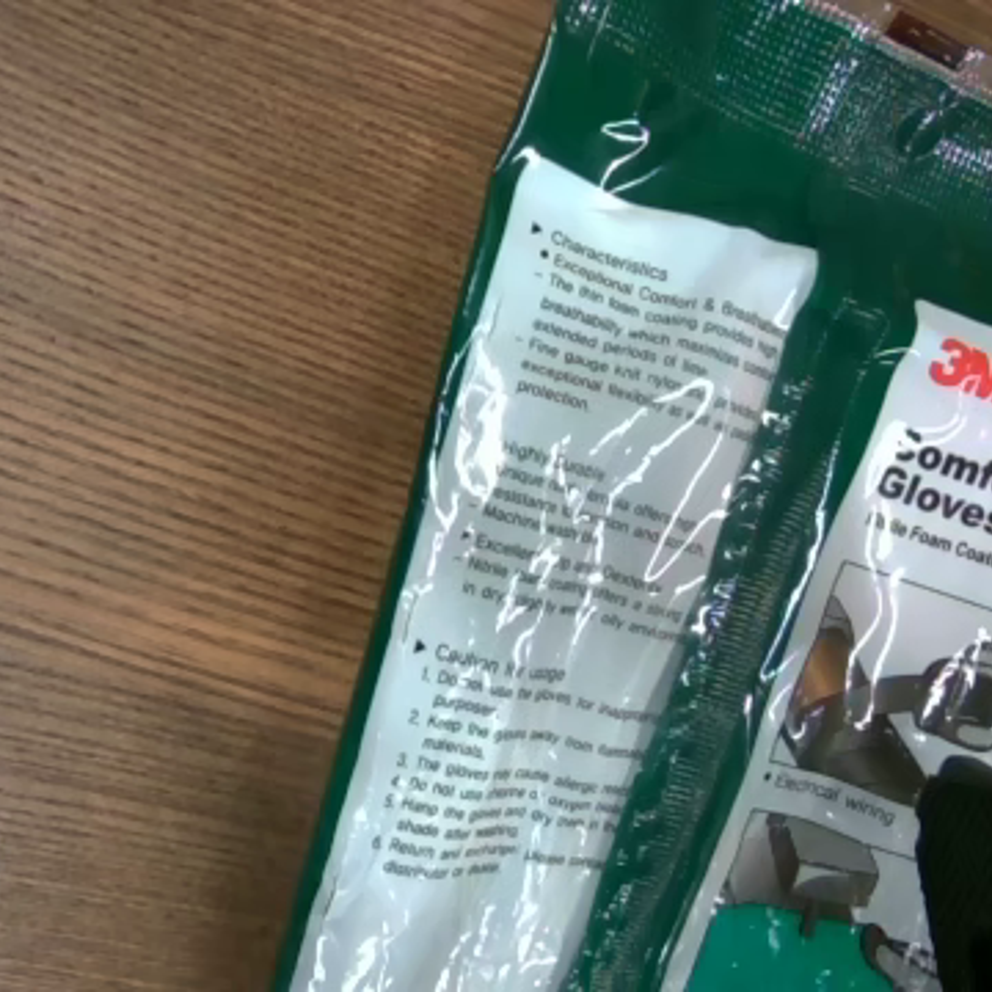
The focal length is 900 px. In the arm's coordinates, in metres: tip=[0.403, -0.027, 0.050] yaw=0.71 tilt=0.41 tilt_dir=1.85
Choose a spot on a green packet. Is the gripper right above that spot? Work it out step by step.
Green packet: at (822, 321)
Going straight down, the gripper lands at: (396, 685)
Error right in the picture ≈ 0.072 m
Error up in the picture ≈ 0.059 m
Picture right, in the arm's axes = (cos(yaw), sin(yaw)) = (cos(0.71), sin(0.71)) = (0.758, 0.652)
Picture up, in the arm's axes = (-sin(yaw), cos(yaw)) = (-0.652, 0.758)
Move = error right × picture right + error up × picture up = 0.072 × (0.758, 0.652) + 0.059 × (-0.652, 0.758) = (0.016, 0.092) m
Goal = tip + move = (0.403, -0.027) + (0.016, 0.092) = (0.419, 0.065) m
Distance to move = √(0.016² + 0.092²) = 0.093 m
Lined up (within 0.02 m)? 0.093 ≥ 0.02, so no
